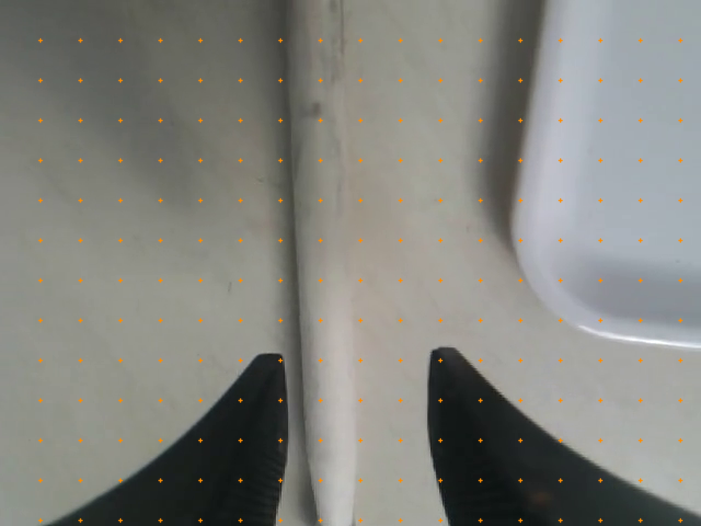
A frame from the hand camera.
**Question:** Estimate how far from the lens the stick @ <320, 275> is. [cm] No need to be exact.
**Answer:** approximately 15 centimeters

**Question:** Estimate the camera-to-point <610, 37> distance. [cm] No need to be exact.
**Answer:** approximately 14 centimeters

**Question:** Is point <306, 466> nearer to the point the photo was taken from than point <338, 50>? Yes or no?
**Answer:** no

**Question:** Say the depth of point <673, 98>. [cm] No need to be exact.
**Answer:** approximately 14 centimeters

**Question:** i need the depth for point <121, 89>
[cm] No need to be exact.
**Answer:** approximately 15 centimeters

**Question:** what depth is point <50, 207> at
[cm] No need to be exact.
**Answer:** approximately 15 centimeters

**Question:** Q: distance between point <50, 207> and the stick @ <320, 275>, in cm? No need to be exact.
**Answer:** approximately 8 centimeters

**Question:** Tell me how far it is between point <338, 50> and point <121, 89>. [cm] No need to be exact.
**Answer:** approximately 6 centimeters

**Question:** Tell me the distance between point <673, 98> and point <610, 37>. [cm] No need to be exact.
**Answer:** approximately 2 centimeters

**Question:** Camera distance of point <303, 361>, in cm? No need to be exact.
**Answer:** approximately 16 centimeters

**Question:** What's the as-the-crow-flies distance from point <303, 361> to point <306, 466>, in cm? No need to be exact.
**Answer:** approximately 3 centimeters

